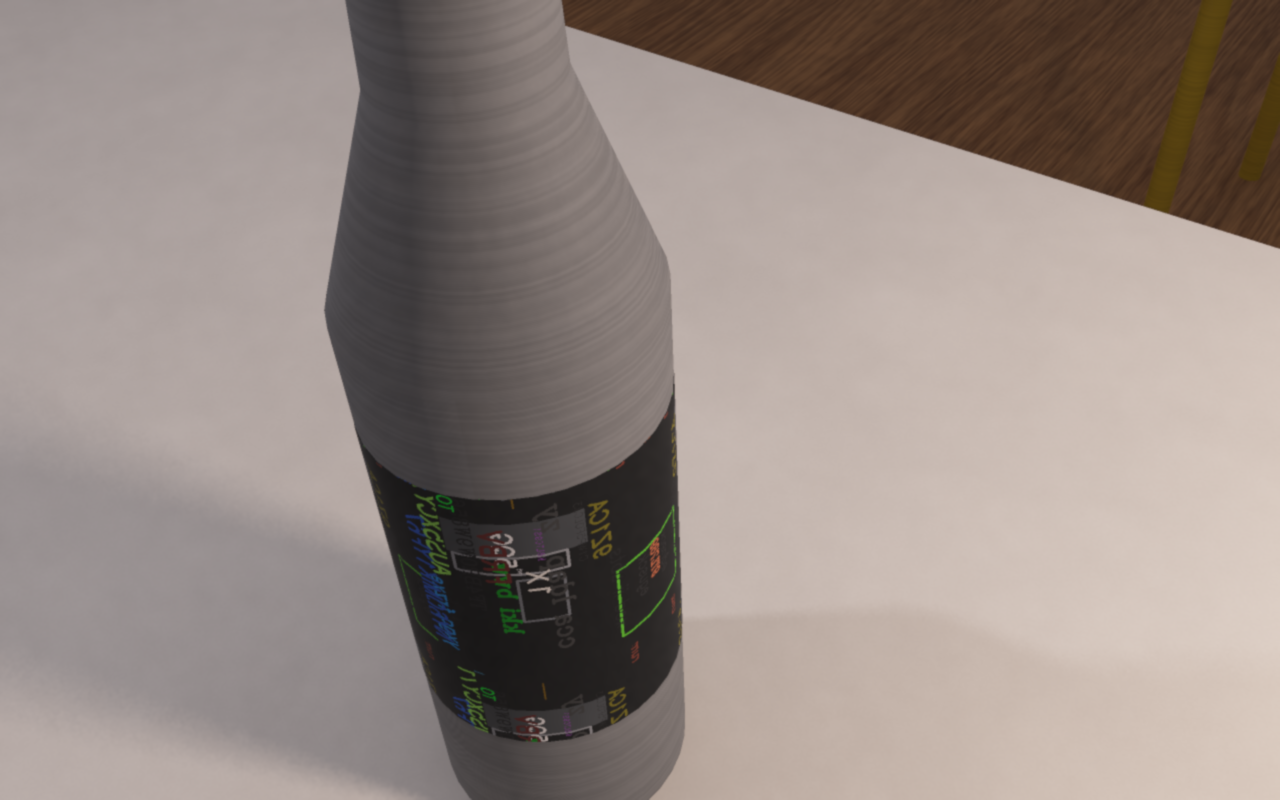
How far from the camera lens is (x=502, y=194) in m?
0.174

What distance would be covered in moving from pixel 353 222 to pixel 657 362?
0.055 m

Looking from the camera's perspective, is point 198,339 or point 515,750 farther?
point 198,339

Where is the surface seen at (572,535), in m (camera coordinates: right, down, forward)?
(-0.012, 0.024, 0.211)

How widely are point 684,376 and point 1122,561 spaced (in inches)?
5.72

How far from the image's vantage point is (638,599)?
0.234 m

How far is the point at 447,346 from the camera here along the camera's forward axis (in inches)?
7.21

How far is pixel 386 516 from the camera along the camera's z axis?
0.732 feet

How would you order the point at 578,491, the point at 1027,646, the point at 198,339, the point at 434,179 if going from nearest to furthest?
1. the point at 434,179
2. the point at 578,491
3. the point at 1027,646
4. the point at 198,339

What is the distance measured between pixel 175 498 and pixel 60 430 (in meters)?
0.057

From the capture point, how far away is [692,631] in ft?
1.051

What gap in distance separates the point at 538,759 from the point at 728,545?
0.103m

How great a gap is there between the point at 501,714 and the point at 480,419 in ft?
0.279

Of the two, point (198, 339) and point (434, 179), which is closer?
point (434, 179)

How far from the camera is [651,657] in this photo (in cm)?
25.1

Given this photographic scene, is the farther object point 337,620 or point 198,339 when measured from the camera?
point 198,339

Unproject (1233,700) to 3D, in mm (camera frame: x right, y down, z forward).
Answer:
(148, 75, 298)

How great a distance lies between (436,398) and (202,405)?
23.8 centimetres

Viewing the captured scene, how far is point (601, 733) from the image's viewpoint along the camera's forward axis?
0.255 metres

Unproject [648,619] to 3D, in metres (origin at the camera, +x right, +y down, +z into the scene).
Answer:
(0.002, 0.044, 0.242)

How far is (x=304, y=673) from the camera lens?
0.316 m

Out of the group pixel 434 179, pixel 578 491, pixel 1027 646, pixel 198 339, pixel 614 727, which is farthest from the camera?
pixel 198 339

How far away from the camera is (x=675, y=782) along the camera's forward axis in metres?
0.288
